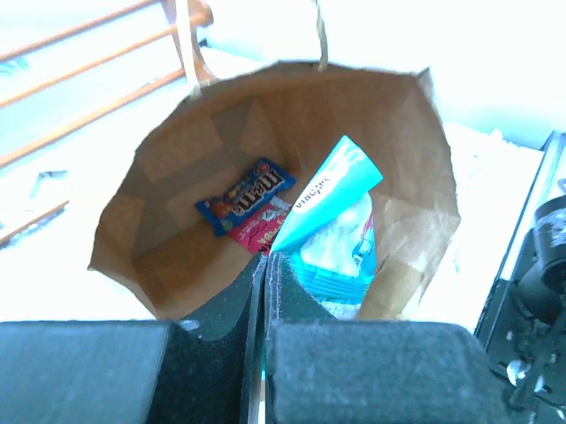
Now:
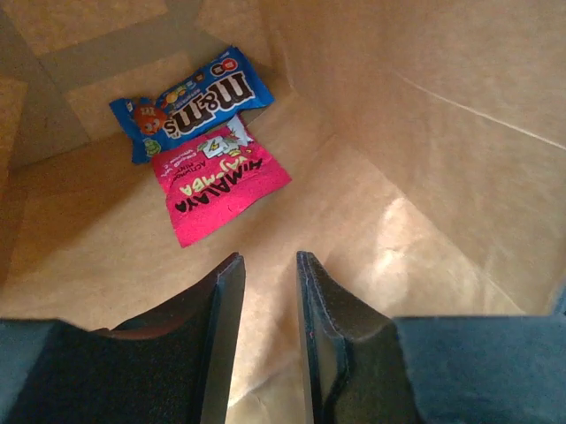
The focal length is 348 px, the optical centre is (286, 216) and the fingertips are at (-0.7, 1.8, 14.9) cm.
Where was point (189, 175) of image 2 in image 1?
[260, 232]
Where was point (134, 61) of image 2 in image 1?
[205, 176]
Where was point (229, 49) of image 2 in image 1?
[261, 159]
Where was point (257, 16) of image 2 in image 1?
[273, 136]
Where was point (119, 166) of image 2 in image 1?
[206, 241]
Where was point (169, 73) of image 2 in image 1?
[225, 180]
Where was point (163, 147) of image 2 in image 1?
[233, 223]
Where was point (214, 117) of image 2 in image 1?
[263, 197]
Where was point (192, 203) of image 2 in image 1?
[269, 245]
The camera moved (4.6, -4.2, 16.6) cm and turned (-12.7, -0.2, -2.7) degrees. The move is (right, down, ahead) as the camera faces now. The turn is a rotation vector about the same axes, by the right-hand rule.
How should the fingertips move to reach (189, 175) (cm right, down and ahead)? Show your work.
Match in image 1: (260, 232)
Lens distortion: small
Without the rotation = (260, 232) rotated by (12.7, 0.2, 2.7) degrees = (262, 153)
Disparity in x = 262 - 189 = 73 px
Pixels from centre = 262 - 286 = -24 px
Depth = (focal length * move right - pixels from centre * move ahead) / disparity = (348 * 4.6 - (-24) * 16.6) / 73 = (1600.8 - (-398.4)) / 73 = 1999.2 / 73 = 27.4 cm
Right of the camera = (x - centre x) * depth / focal length = (189 - 286) * 27.4 / 348 = -7.6 cm
Down from the camera = (y - centre y) * depth / focal length = (175 - 216) * 27.4 / 348 = -3.2 cm
From the fingertips = (right, down, depth) - fingertips = (-7.6, -3.2, 27.4) - (-0.7, 1.8, 14.9) = (-6.9, -5.0, 12.5) cm
Between the fingers? no
